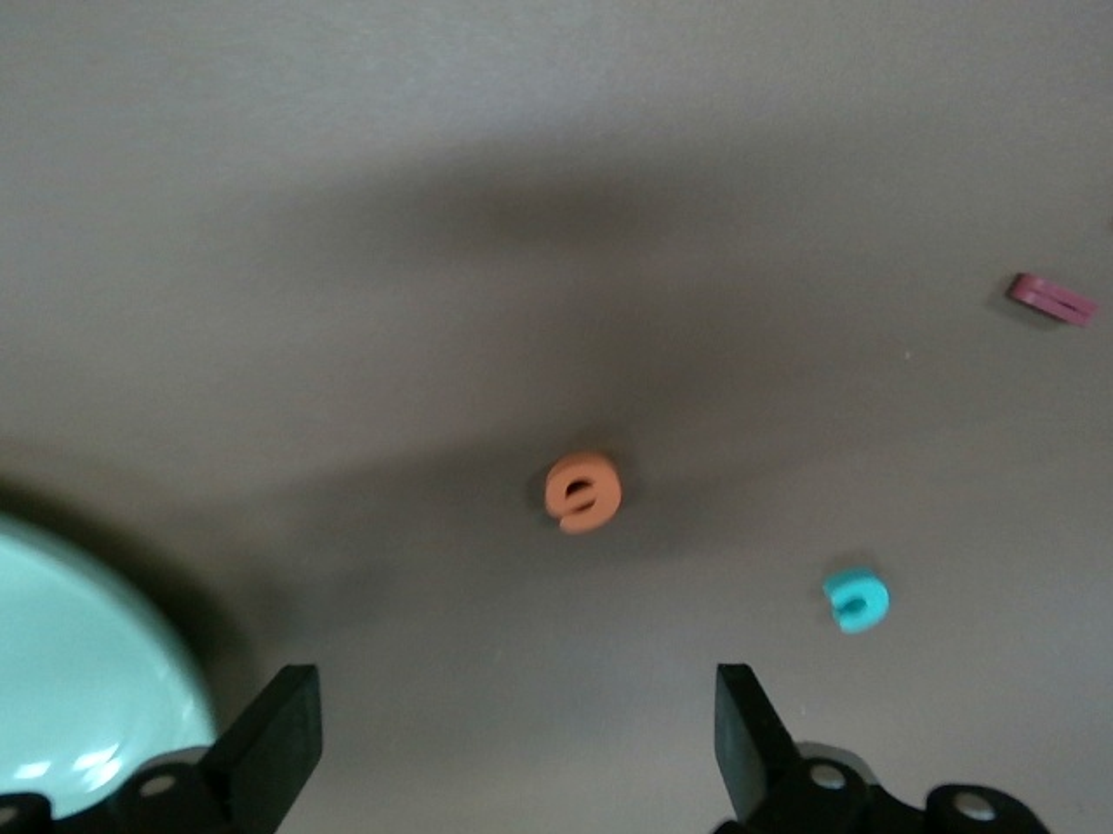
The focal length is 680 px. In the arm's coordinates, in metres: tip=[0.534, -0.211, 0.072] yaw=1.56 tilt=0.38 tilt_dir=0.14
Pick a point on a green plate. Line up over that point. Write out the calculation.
Green plate: pixel (70, 661)
Where the gripper would land: (517, 506)
Offset right in the image ~ -0.161 m
Offset up in the image ~ -0.049 m
Image right, in the arm's axes = (cos(yaw), sin(yaw)) = (cos(1.56), sin(1.56)) = (0.011, 1.000)
Image up, in the arm's axes = (-sin(yaw), cos(yaw)) = (-1.000, 0.011)
Move = offset right * image right + offset up * image up = -0.161 * (0.011, 1.000) + (-0.049) * (-1.000, 0.011) = (0.047, -0.162) m
Target = tip + move = (0.534, -0.211) + (0.047, -0.162) = (0.581, -0.373) m
Distance to move = sqrt(0.047**2 + (-0.162)**2) = 0.169 m
Already lined up (within 0.02 m)? 0.169 >= 0.02, so no
